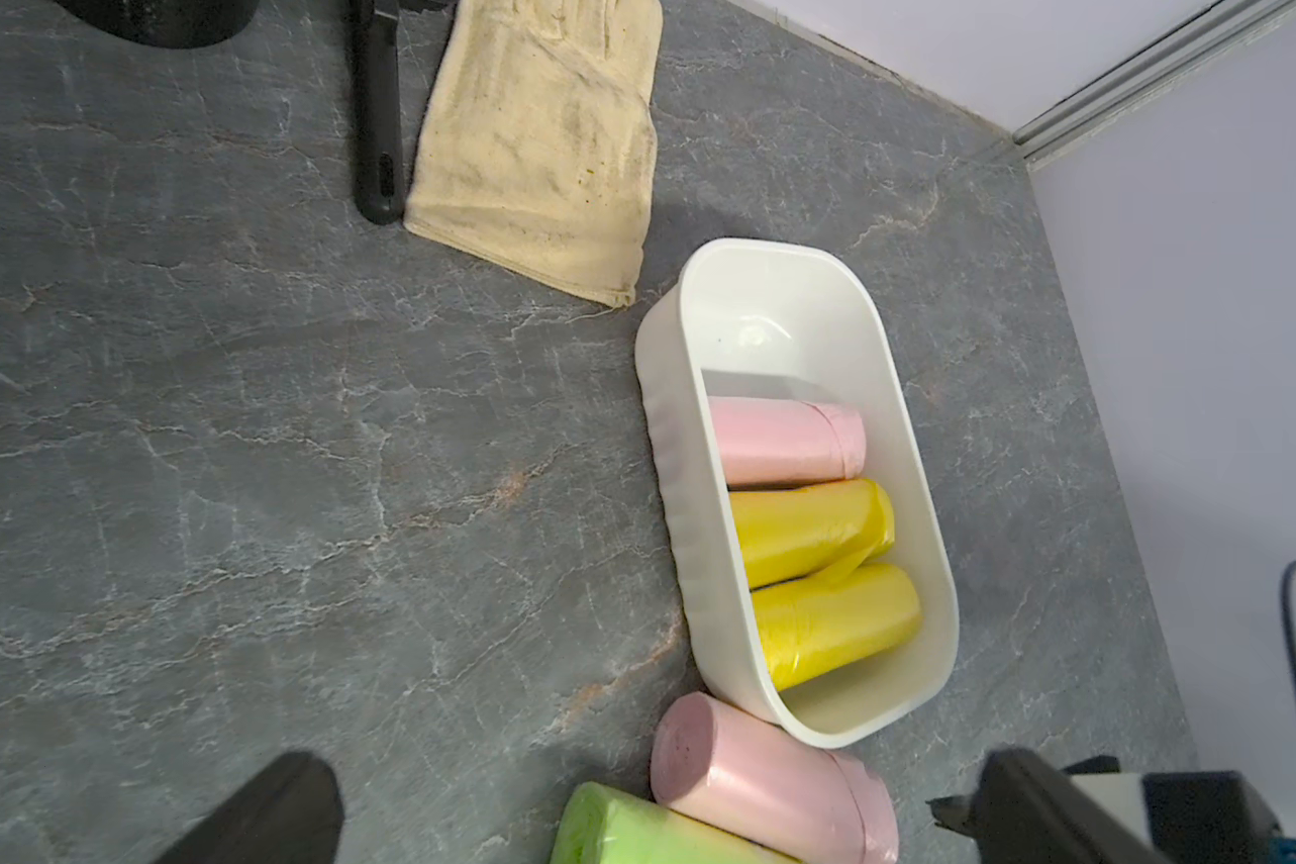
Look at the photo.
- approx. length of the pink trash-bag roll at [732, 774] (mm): 135
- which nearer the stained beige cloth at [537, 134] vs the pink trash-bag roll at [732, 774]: pink trash-bag roll
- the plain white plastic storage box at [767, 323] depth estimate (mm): 462
